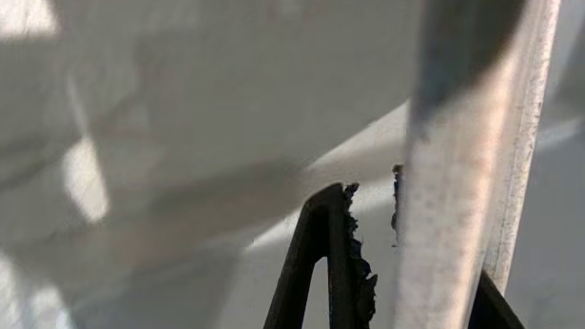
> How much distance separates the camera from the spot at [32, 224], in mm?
About 339mm
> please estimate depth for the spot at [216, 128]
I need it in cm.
About 38.4cm
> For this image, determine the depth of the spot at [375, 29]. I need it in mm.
About 427mm
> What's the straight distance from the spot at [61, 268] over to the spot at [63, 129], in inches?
About 3.2in
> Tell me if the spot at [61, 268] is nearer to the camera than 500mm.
Yes
